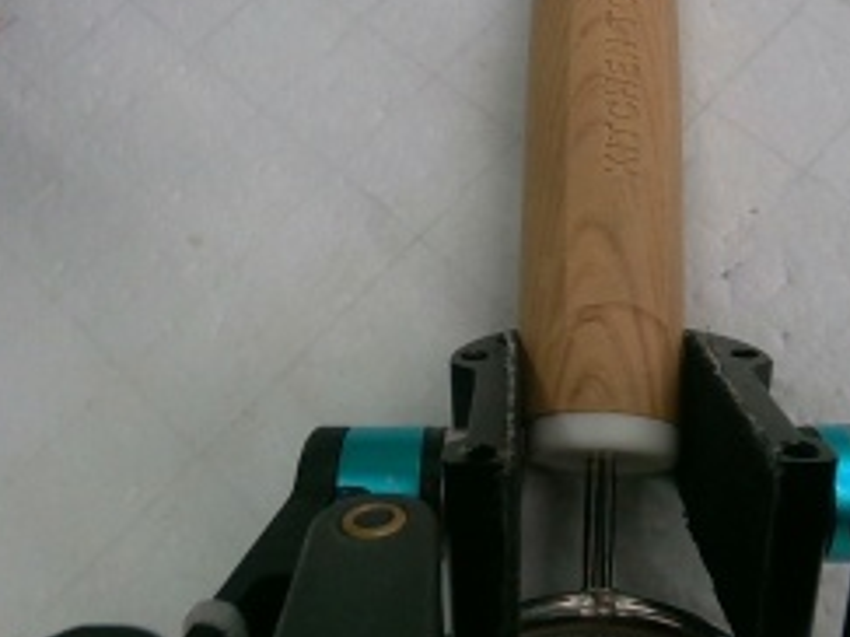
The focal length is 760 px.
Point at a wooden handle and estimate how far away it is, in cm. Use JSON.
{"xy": [603, 215], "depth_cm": 9.0}
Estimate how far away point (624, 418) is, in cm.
8.2
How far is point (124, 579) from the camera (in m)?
0.110
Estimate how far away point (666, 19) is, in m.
0.105
